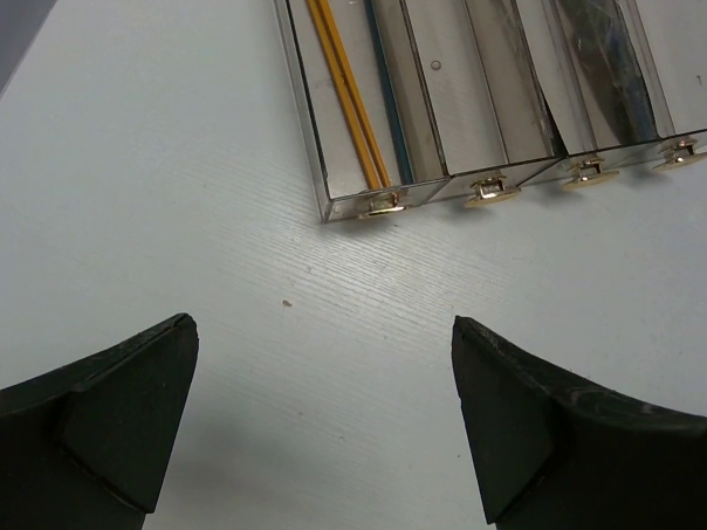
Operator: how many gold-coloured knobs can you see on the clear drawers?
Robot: four knobs
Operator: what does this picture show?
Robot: a robot gripper's two black fingers over a white tabletop, with a row of clear drawers with gold-coloured knobs at the top, one holding thin yellow and dark teal sticks.
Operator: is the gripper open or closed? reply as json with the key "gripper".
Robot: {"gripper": "open"}
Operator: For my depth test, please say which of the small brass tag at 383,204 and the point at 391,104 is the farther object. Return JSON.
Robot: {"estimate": "point at 391,104"}
